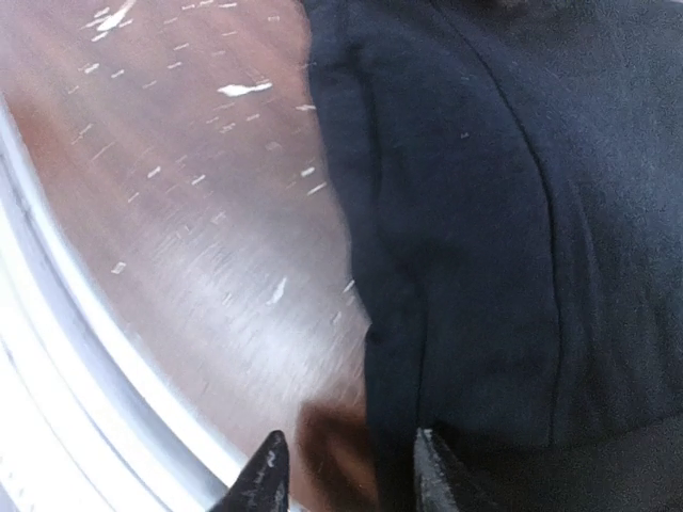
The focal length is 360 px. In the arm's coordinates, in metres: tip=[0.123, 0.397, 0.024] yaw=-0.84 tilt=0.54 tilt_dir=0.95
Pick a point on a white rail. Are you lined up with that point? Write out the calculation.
White rail: pixel (64, 353)
Going straight down, the gripper lands at: (356, 436)
Error right in the image ≈ -0.123 m
Error up in the image ≈ 0.017 m
Image right, in the arm's axes = (cos(yaw), sin(yaw)) = (cos(-0.84), sin(-0.84)) = (0.667, -0.745)
Image up, in the arm's axes = (-sin(yaw), cos(yaw)) = (0.745, 0.667)
Move = error right · image right + error up · image up = -0.123 · (0.667, -0.745) + 0.017 · (0.745, 0.667) = (-0.069, 0.103) m
New position = tip + move = (0.123, 0.397) + (-0.069, 0.103) = (0.054, 0.500) m
Length of the move = √((-0.069)² + 0.103²) = 0.124 m
Lined up (within 0.02 m)? 0.124 ≥ 0.02, so no
